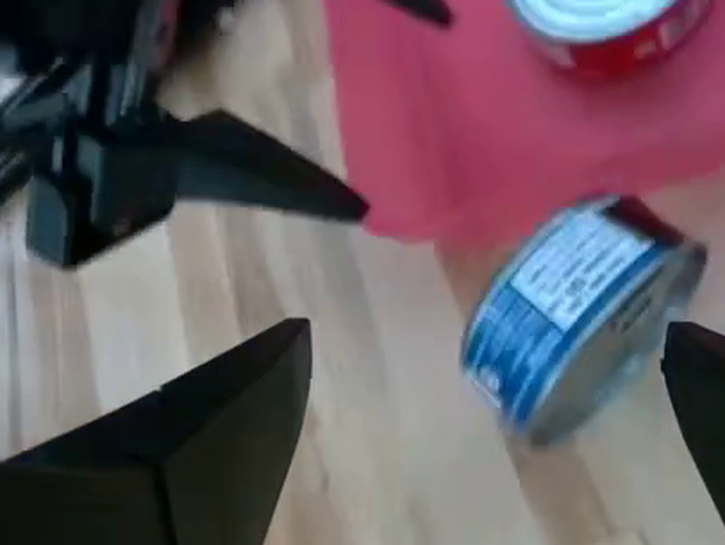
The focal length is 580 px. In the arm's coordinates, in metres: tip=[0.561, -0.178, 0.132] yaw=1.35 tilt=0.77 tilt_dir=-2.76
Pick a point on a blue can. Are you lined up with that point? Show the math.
Blue can: at (577, 315)
Where the gripper would land if lowered vertically: (568, 358)
Error right in the picture ≈ 0.004 m
Error up in the picture ≈ 0.011 m
Picture right, in the arm's axes = (cos(yaw), sin(yaw)) = (cos(1.35), sin(1.35)) = (0.219, 0.976)
Picture up, in the arm's axes = (-sin(yaw), cos(yaw)) = (-0.976, 0.219)
Move = error right × picture right + error up × picture up = 0.004 × (0.219, 0.976) + 0.011 × (-0.976, 0.219) = (-0.010, 0.006) m
Target = tip + move = (0.561, -0.178) + (-0.010, 0.006) = (0.551, -0.172) m
Length of the move = √((-0.010)² + 0.006²) = 0.012 m
Lined up (within 0.02 m)? 0.012 < 0.02, so yes
